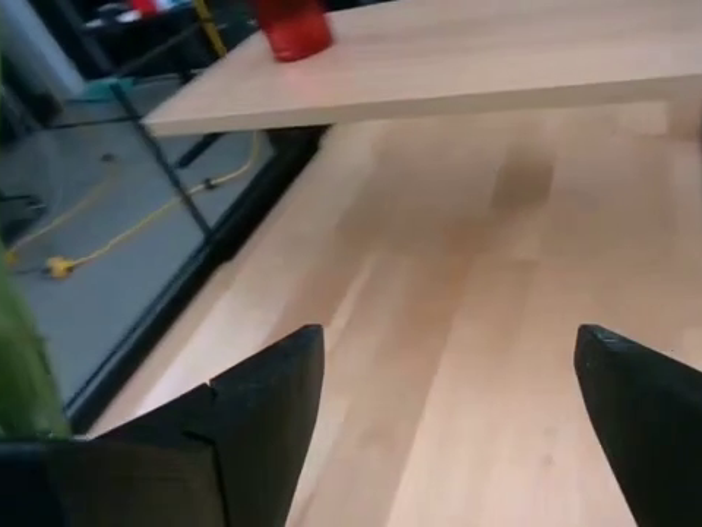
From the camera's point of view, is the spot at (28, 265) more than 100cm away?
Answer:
Yes
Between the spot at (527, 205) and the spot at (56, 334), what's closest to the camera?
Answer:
The spot at (527, 205)
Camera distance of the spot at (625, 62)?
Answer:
Approximately 22.1cm
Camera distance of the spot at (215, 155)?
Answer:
Approximately 273.1cm
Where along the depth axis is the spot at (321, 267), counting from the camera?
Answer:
Approximately 41.7cm
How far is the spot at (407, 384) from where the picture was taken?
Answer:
Approximately 30.1cm
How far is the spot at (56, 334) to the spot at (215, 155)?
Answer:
Approximately 122.5cm
